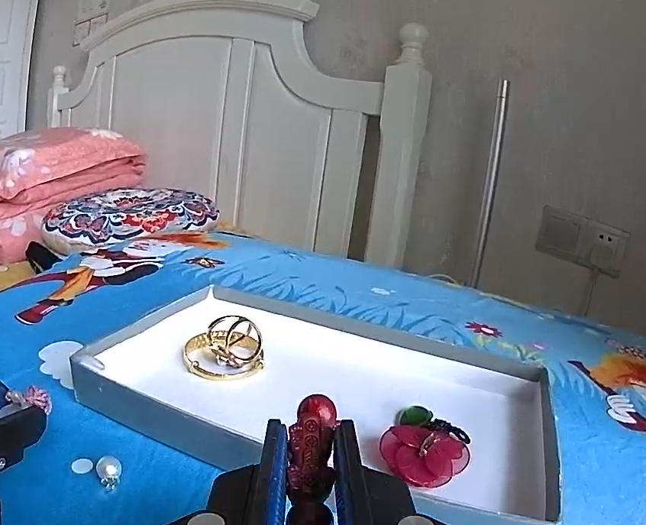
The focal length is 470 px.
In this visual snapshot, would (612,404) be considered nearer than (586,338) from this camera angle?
Yes

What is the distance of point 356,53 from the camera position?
977mm

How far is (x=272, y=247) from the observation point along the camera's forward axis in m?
0.625

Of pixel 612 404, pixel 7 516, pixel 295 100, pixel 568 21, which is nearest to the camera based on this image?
pixel 7 516

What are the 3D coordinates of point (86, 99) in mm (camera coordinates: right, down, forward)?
(-853, -622, 1508)

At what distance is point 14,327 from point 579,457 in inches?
18.29

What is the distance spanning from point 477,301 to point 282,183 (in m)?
0.646

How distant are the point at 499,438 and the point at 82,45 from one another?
178.5cm

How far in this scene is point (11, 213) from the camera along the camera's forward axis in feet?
3.229

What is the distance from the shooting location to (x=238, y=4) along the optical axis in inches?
40.81

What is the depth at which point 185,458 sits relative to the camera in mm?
238

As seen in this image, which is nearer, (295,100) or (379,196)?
(379,196)

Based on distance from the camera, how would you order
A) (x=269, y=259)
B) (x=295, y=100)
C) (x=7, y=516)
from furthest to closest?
1. (x=295, y=100)
2. (x=269, y=259)
3. (x=7, y=516)

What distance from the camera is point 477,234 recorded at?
2.673 feet

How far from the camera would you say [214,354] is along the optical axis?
0.344m

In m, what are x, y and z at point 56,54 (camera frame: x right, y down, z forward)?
(-1.149, -0.958, 1.701)

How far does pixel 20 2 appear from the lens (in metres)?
1.670

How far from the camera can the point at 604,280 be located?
2.526ft

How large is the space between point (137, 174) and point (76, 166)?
0.713 feet

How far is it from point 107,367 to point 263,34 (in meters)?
0.971

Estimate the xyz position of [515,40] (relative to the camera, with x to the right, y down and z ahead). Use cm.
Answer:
(37.0, -43.9, 78.8)

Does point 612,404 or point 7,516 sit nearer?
point 7,516

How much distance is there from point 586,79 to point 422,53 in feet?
1.061
